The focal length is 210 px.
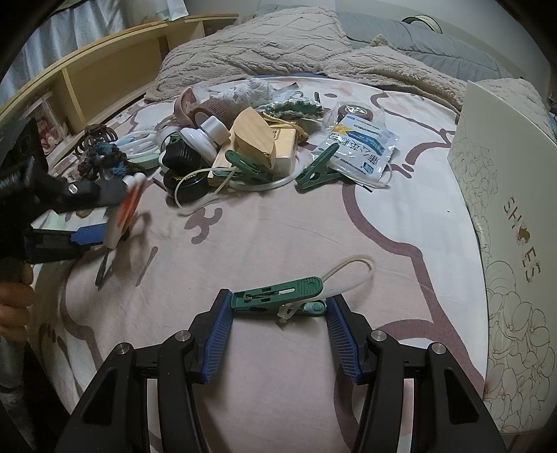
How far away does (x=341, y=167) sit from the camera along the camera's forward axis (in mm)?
179

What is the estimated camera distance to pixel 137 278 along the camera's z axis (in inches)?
5.25

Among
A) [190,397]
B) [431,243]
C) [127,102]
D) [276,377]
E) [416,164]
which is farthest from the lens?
[127,102]

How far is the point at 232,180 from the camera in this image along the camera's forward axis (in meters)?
0.18

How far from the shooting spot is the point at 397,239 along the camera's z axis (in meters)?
0.14

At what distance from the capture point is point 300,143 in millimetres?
222

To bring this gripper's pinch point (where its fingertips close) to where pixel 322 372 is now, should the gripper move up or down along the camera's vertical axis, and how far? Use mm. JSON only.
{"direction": "down", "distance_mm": 31}

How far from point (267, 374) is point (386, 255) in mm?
104

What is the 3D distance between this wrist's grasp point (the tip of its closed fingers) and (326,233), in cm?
5.4

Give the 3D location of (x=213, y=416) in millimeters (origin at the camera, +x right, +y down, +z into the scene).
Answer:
(-35, 92, 80)

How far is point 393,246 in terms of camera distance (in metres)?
0.14

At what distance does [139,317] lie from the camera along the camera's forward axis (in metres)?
0.12

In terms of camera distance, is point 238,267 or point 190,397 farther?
point 238,267

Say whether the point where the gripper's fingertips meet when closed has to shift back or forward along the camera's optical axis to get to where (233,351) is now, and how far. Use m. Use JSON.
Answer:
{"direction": "back", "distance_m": 0.026}

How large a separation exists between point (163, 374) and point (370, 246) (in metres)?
0.14

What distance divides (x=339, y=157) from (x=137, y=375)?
0.681 ft

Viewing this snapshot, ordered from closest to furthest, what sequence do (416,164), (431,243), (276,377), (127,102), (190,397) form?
(190,397) < (276,377) < (431,243) < (416,164) < (127,102)

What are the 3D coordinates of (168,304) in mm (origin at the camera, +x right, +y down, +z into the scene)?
(-72, 42, 121)

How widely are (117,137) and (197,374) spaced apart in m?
0.43

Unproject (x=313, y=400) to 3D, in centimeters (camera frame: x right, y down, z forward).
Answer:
(1.6, 7.9, 8.4)

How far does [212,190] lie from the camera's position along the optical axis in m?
0.19

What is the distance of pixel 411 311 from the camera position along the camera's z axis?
0.350ft

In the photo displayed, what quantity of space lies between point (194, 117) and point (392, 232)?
0.742 feet

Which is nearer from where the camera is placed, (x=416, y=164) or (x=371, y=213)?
(x=371, y=213)

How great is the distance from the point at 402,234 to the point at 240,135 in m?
0.16

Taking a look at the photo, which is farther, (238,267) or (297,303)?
(238,267)

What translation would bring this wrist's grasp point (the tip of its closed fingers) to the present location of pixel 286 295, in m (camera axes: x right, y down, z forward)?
(0.002, -0.010, -0.028)
